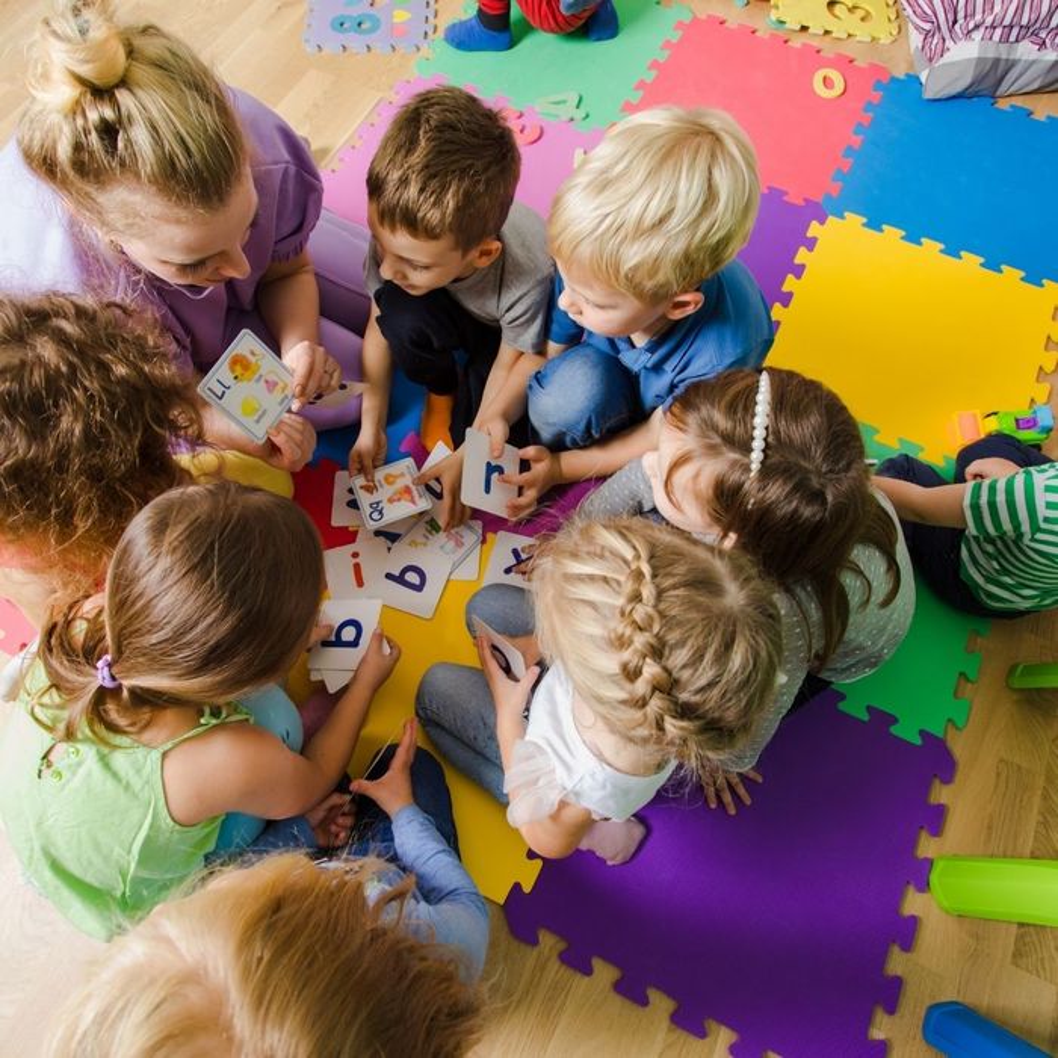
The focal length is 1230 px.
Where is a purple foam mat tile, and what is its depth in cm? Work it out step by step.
Pixel: (762, 890)
Edges: (578, 966), (952, 773)
Size in pixels = sqrt((952 - 578)^2 + (966 - 773)^2) = 421 px
Physical size ≈ 52.0 cm
Distance from the camera = focal length * physical size / size in pixels = 1230 * 52.0 / 421 = 151.9 cm
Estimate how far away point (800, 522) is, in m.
1.237
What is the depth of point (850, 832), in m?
1.549
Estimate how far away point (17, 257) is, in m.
1.402
